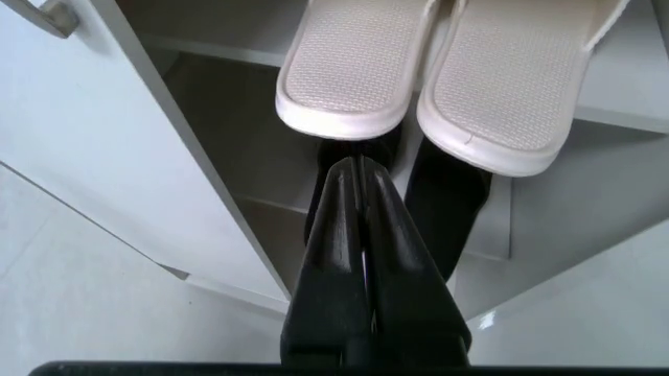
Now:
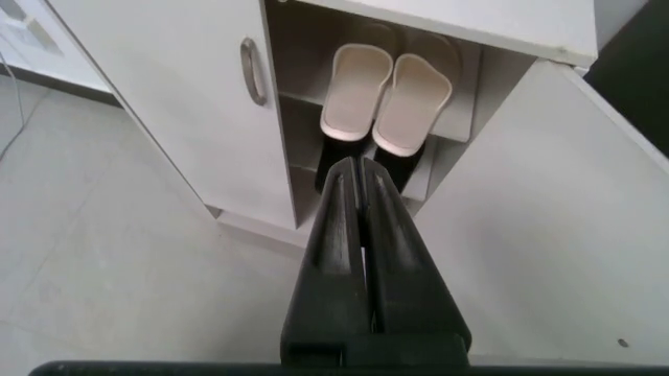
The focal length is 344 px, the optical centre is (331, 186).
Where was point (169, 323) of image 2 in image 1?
out of view
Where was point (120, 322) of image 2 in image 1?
out of view
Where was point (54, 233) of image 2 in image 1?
out of view
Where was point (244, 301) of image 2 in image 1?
out of view
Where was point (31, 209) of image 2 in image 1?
out of view
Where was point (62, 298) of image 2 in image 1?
out of view
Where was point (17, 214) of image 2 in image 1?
out of view
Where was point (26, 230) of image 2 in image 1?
out of view
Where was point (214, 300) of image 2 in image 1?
out of view
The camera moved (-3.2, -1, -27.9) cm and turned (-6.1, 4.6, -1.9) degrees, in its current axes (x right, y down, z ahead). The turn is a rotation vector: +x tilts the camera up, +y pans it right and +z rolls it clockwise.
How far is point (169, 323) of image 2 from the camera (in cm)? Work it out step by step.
In image 1: out of view, so can't triangulate
Depth by eye ~ 88.6 cm
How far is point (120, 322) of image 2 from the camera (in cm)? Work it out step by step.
In image 1: out of view, so can't triangulate
Depth by eye ~ 88.2 cm
